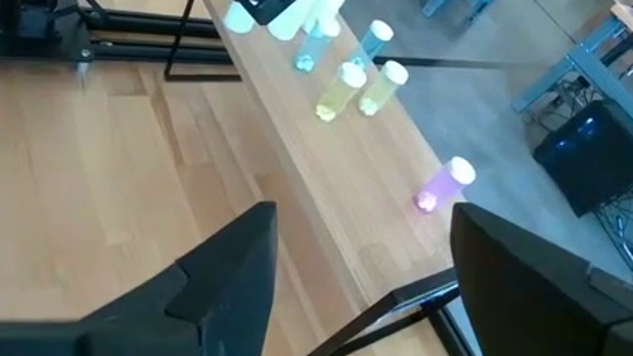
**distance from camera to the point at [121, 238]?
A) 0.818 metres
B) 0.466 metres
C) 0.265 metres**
B

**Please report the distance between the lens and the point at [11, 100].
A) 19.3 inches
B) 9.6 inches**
A

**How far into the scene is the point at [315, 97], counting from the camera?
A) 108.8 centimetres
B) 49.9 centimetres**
B

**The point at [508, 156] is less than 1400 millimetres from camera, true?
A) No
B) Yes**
A

